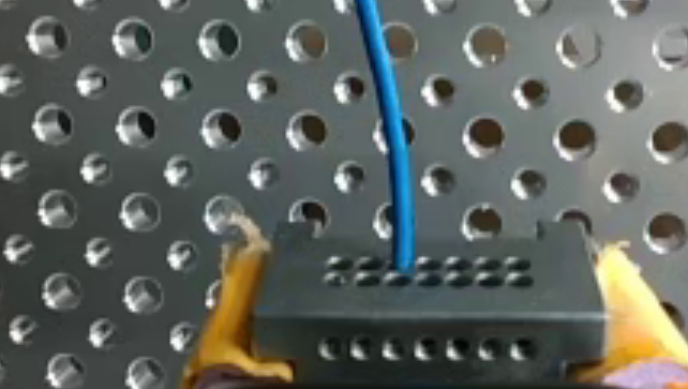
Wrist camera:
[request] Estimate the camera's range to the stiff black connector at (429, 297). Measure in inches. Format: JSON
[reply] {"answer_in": 4.5}
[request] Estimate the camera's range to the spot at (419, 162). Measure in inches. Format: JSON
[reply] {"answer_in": 8.5}
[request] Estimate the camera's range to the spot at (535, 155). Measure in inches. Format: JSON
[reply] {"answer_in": 8.3}
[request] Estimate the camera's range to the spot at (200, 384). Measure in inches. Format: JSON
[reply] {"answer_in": 4.8}
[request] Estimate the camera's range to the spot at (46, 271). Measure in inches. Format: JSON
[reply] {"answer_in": 9.4}
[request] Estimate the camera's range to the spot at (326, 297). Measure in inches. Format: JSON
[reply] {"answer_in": 4.6}
